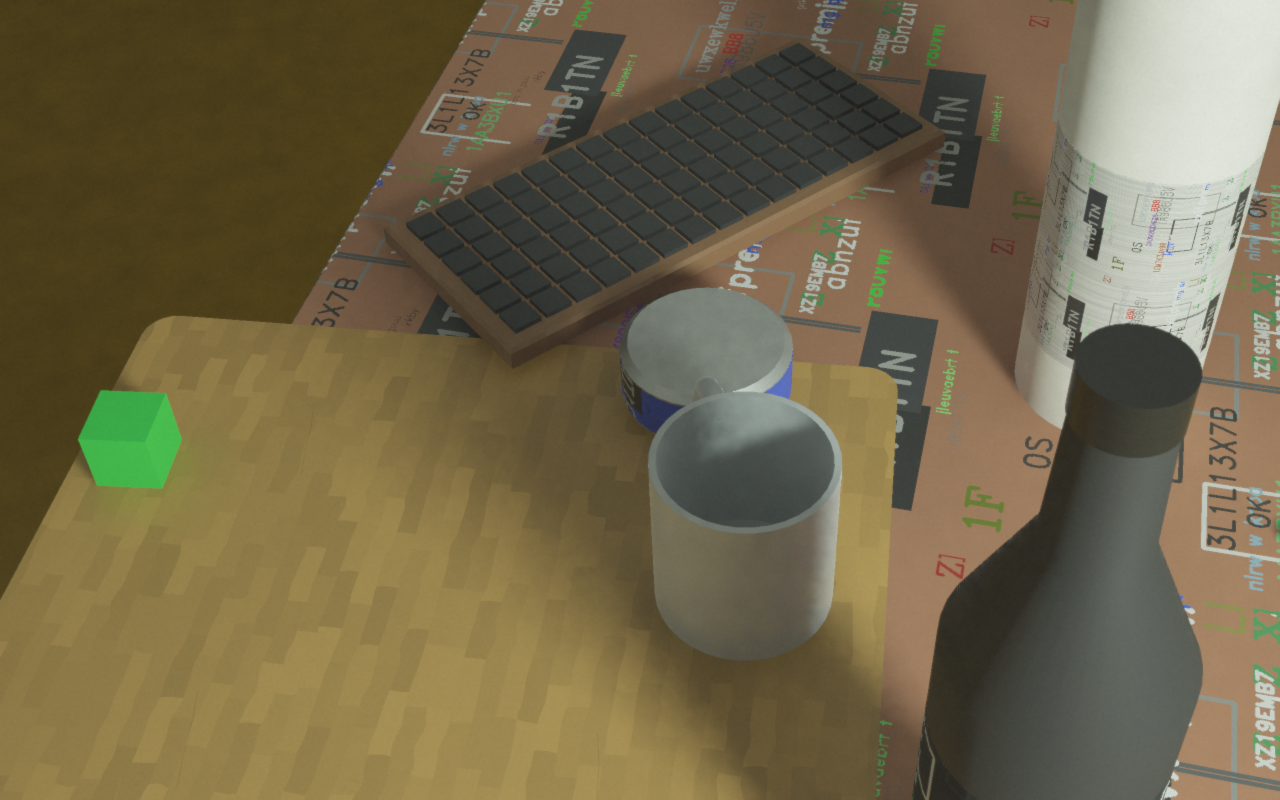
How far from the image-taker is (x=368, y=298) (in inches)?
34.69

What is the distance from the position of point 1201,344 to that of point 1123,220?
3.77 inches

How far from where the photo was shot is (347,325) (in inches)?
34.10

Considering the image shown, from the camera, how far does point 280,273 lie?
2111 mm

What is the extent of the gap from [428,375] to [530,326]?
0.06 meters

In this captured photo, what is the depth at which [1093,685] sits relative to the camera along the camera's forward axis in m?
0.44

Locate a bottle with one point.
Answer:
(1077, 606)

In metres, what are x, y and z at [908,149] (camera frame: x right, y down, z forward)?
(0.154, -0.144, 0.935)

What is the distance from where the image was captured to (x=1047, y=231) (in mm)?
740

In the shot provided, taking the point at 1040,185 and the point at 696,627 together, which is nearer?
the point at 696,627

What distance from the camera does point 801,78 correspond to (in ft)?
3.22

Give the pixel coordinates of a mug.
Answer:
(744, 486)

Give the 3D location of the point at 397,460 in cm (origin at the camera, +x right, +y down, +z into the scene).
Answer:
(-11.8, 3.0, 79.5)

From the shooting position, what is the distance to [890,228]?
906 mm

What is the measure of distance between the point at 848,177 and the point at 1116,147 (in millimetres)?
256

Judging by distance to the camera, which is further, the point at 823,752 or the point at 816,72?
the point at 816,72

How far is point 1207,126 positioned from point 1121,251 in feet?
0.23

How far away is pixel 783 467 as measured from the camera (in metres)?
0.72

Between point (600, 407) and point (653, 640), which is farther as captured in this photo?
point (600, 407)
